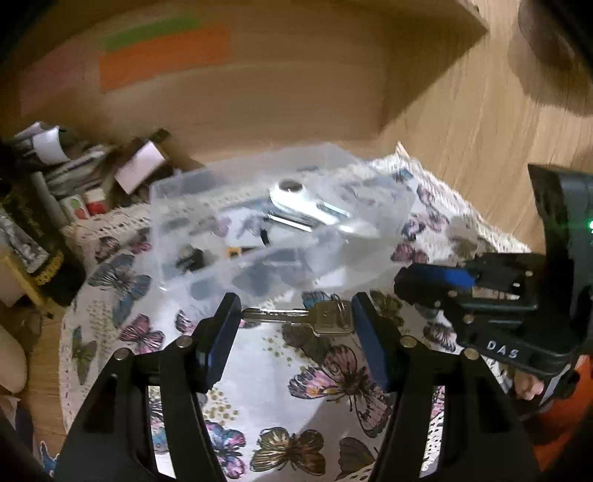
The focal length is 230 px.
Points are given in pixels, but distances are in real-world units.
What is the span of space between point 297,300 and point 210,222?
6.22 inches

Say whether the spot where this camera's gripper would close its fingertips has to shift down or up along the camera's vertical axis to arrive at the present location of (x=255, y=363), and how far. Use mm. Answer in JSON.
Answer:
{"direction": "down", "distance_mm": 65}

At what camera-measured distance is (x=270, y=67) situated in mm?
281

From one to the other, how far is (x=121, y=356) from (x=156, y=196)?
7.90 inches

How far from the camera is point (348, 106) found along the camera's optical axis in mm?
383

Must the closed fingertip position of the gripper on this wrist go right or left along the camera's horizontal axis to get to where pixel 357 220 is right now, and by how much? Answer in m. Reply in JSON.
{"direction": "right", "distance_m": 0.052}

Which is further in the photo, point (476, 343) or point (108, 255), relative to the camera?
point (108, 255)

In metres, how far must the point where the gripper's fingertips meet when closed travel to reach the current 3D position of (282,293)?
0.08

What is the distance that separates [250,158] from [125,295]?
0.707ft

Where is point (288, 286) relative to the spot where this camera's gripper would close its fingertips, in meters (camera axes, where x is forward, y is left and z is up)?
(0.078, 0.007, -0.009)

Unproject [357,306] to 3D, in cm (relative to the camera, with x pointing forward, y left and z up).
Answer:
(10.8, -3.0, -3.3)

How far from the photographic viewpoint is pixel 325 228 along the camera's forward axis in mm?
176

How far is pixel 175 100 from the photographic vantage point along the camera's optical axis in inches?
10.09

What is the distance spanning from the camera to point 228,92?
286 millimetres

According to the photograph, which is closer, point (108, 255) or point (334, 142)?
point (108, 255)

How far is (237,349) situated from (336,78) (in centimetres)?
43.3

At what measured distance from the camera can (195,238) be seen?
26.1 centimetres

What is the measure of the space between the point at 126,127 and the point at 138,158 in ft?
0.28

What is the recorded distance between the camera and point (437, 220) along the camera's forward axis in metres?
0.32

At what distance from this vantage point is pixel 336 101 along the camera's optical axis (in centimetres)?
36.6

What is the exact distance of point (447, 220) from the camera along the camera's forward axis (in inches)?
12.59

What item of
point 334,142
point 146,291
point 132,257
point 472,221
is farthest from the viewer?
point 334,142

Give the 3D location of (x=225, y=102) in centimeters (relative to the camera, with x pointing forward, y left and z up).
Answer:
(29.5, 11.0, 21.2)

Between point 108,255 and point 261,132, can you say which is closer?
point 108,255

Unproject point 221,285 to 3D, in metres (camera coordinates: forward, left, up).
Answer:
(0.155, 0.054, -0.033)

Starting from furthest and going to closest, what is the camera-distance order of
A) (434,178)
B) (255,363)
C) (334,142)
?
(334,142)
(434,178)
(255,363)

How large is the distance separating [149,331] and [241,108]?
1.088 ft
